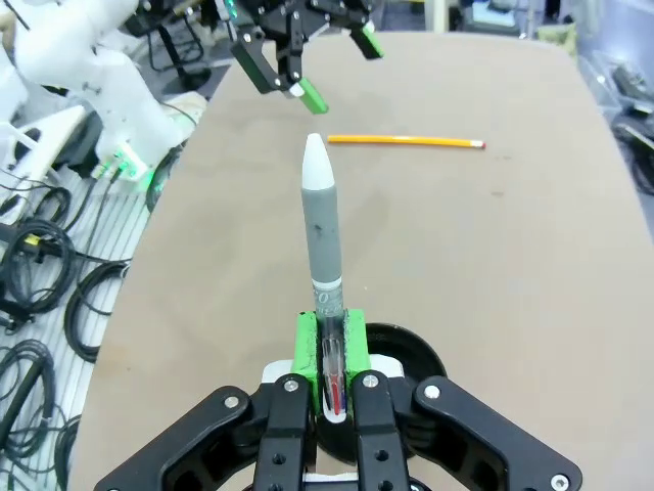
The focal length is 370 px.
Prompt: Is the camera more than 480 mm away from the holder @ (412, 355)?
Response: No

Prompt: Compared with the spot at (588, 340), is the spot at (500, 31) farther from the camera?
Response: Yes

Prompt: What distance separates the spot at (550, 431) from the camera?
Response: Approx. 231 mm

Prompt: Tell me the distance from the viewpoint to the spot at (593, 97).
Response: Approx. 403 mm

Prompt: Can you tell how far the spot at (587, 322) is from the camera?
Response: Approx. 266 mm

Prompt: At what distance from the camera does the spot at (497, 177) appear?
Response: Approx. 363 mm

Prompt: What's the distance to the spot at (623, 375) from the camera position?
Response: Approx. 234 mm

